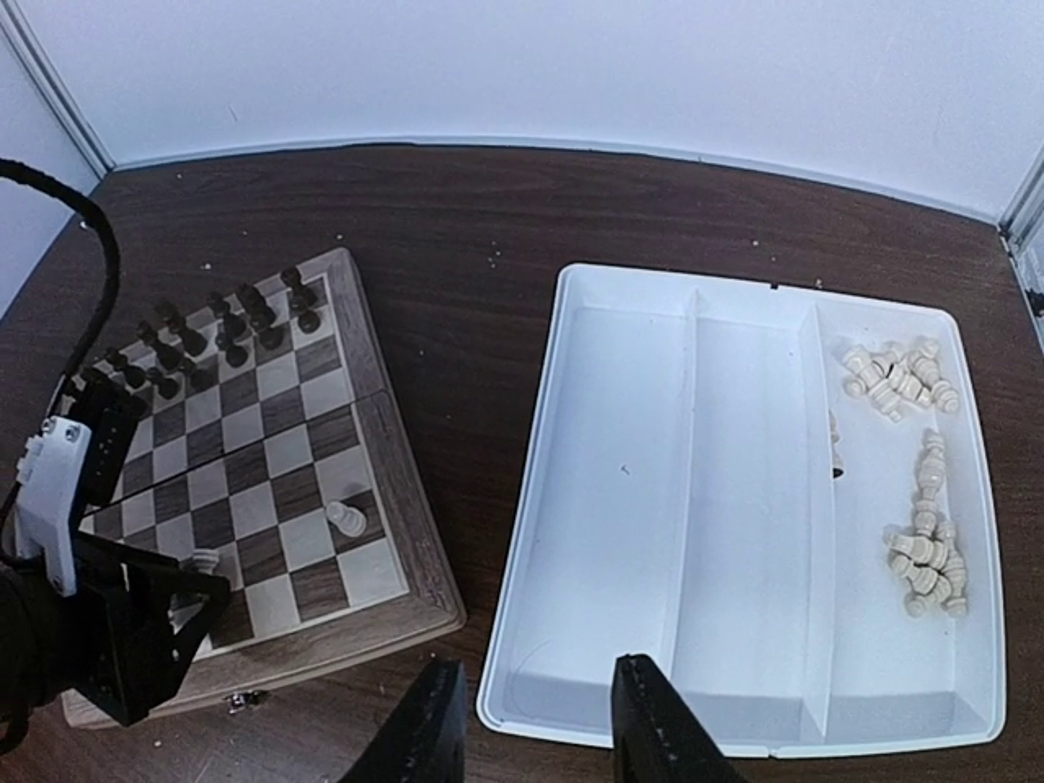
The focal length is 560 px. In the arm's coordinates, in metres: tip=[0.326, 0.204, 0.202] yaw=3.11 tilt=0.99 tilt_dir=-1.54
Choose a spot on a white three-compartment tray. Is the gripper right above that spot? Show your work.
White three-compartment tray: at (690, 534)
Where the gripper would land: (577, 695)
Error right in the image ≈ 0.065 m
Error up in the image ≈ 0.083 m
Image right, in the arm's axes = (cos(yaw), sin(yaw)) = (cos(3.11), sin(3.11)) = (-1.000, 0.032)
Image up, in the arm's axes = (-sin(yaw), cos(yaw)) = (-0.032, -1.000)
Move = error right × image right + error up × image up = 0.065 × (-1.000, 0.032) + 0.083 × (-0.032, -1.000) = (-0.068, -0.081) m
New position = tip + move = (0.326, 0.204) + (-0.068, -0.081) = (0.258, 0.123) m
Length of the move = √((-0.068)² + (-0.081)²) = 0.106 m
Lined up (within 0.02 m)? 0.106 ≥ 0.02, so no
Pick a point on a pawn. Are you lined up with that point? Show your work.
Pawn: at (165, 384)
Where the gripper would land: (577, 695)
Error right in the image ≈ -0.278 m
Error up in the image ≈ 0.181 m
Image right, in the arm's axes = (cos(yaw), sin(yaw)) = (cos(3.11), sin(3.11)) = (-1.000, 0.032)
Image up, in the arm's axes = (-sin(yaw), cos(yaw)) = (-0.032, -1.000)
Move = error right × image right + error up × image up = -0.278 × (-1.000, 0.032) + 0.181 × (-0.032, -1.000) = (0.272, -0.190) m
New position = tip + move = (0.326, 0.204) + (0.272, -0.190) = (0.598, 0.014) m
Length of the move = √(0.272² + (-0.190)²) = 0.332 m
Lined up (within 0.02 m)? 0.332 ≥ 0.02, so no
